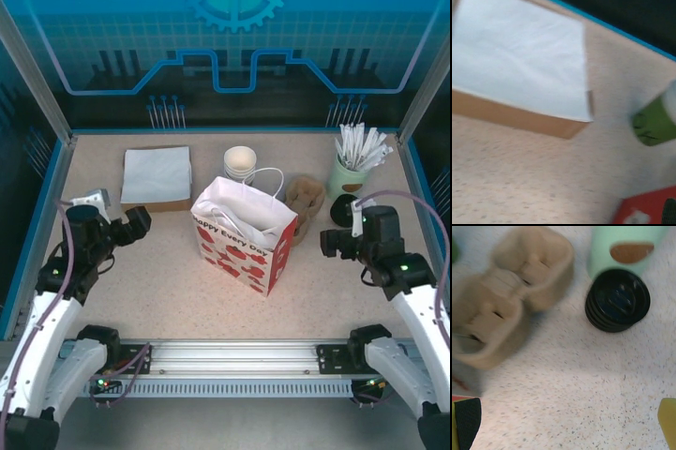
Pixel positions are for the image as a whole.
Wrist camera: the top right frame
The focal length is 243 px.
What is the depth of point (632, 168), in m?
0.405
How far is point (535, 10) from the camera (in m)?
0.388
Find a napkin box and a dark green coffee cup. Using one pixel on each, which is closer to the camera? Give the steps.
Napkin box: at (512, 56), depth ≈ 32.7 cm
Dark green coffee cup: at (658, 123), depth ≈ 37.4 cm
Comparison: 32.7 < 37.4
Closer: napkin box
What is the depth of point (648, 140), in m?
0.408
